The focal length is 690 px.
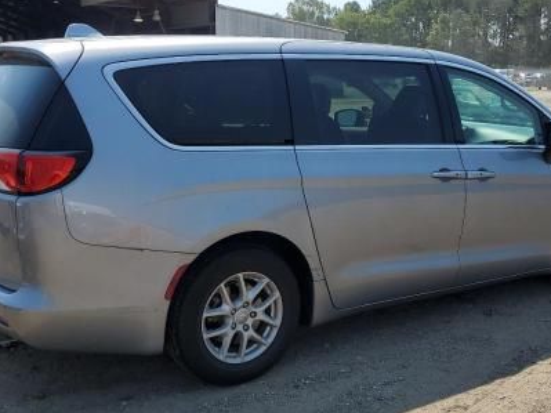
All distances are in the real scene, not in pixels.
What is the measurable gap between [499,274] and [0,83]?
3.44 metres

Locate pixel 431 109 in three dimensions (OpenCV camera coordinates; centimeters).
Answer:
(102, -63, 449)

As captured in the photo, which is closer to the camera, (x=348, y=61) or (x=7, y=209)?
(x=7, y=209)

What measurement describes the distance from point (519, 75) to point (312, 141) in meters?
77.7

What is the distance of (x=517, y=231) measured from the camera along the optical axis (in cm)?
481

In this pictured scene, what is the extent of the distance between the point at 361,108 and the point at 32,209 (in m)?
2.06

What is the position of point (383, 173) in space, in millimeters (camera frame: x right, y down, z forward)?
(645, -198, 4101)

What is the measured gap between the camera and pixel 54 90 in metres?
3.30

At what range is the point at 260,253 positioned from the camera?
12.0 feet

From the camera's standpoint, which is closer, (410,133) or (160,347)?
(160,347)

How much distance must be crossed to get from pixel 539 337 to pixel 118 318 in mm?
2805

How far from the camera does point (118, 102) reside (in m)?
3.34

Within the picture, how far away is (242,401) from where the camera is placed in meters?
3.60

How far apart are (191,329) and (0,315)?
36.2 inches

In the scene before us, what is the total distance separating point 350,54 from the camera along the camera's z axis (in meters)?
4.26

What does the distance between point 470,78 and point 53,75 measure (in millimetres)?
2832

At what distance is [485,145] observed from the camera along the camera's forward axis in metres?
4.67

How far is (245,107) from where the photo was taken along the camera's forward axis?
374 centimetres

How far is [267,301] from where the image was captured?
377cm

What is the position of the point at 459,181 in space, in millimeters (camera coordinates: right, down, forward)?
(1188, -160, 4425)

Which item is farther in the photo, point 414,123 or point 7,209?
point 414,123
